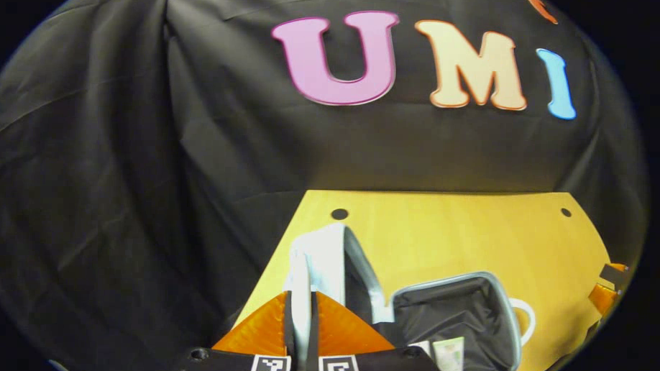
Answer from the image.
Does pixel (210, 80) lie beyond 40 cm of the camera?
yes
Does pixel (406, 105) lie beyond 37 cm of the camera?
yes
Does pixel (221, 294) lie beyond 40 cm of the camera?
yes
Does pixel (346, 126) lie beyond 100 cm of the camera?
no
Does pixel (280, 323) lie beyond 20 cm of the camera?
no
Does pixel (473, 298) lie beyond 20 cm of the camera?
yes
